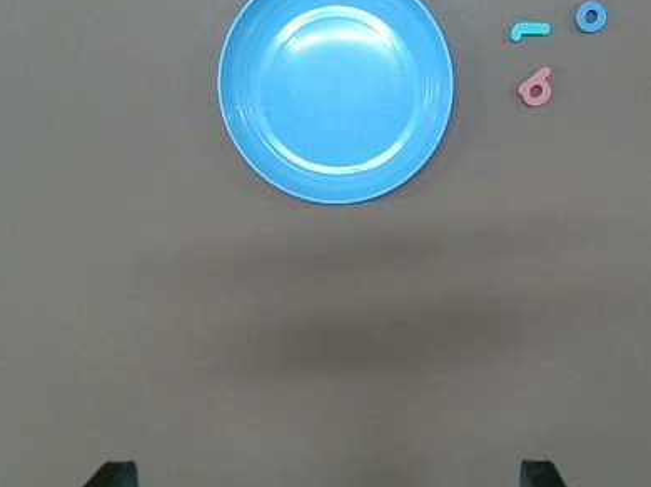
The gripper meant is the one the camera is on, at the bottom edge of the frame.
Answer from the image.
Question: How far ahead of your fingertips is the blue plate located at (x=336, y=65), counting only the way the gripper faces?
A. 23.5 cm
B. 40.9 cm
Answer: B

